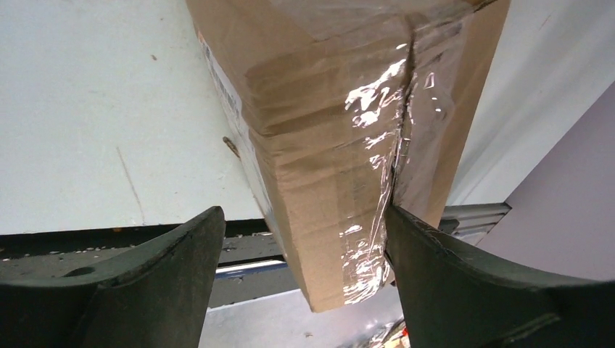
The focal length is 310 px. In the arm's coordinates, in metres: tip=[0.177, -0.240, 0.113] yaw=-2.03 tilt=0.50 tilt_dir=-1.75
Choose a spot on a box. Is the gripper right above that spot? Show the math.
Box: pixel (349, 77)
Spot straight below the gripper: (304, 211)
Offset right in the image ≈ 0.007 m
Offset up in the image ≈ 0.073 m
Image right, in the arm's axes = (cos(yaw), sin(yaw)) = (cos(-2.03), sin(-2.03)) = (-0.443, -0.896)
Image up, in the arm's axes = (-sin(yaw), cos(yaw)) = (0.896, -0.443)
Move = offset right · image right + offset up · image up = 0.007 · (-0.443, -0.896) + 0.073 · (0.896, -0.443) = (0.062, -0.039) m
New position = tip + move = (0.177, -0.240) + (0.062, -0.039) = (0.239, -0.279) m
Length of the move = √(0.062² + (-0.039)²) = 0.073 m
Lined up (within 0.02 m)? 0.073 ≥ 0.02, so no
